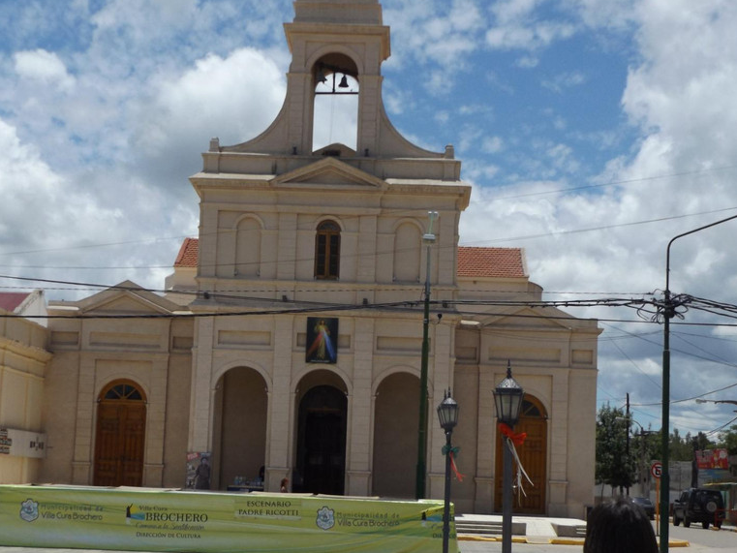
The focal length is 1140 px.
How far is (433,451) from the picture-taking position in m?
39.4

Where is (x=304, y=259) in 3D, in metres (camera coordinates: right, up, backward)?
(-2.24, 0.61, -39.99)

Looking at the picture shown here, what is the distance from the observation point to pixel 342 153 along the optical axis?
137ft

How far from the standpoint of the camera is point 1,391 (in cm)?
3639

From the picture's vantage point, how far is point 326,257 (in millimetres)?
40271

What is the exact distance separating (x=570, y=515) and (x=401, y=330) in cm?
904

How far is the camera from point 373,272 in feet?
131

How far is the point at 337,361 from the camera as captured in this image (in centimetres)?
3947

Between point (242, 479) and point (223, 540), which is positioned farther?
point (242, 479)

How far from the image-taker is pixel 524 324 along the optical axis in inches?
1621

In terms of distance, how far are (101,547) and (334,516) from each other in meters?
5.03

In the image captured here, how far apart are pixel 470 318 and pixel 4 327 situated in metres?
16.4

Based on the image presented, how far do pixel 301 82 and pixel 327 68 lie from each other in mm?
1815

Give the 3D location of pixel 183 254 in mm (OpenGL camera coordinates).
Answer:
(-8073, 974, -49707)

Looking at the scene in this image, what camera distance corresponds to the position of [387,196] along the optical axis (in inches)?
1587

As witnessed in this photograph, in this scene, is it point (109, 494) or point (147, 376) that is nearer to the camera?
point (109, 494)

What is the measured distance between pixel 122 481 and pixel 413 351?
1144 centimetres

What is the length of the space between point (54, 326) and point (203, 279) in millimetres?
6073

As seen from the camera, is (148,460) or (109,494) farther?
(148,460)

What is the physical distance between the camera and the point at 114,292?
40949 mm

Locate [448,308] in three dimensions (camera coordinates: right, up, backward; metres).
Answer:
(2.77, -1.10, -39.61)
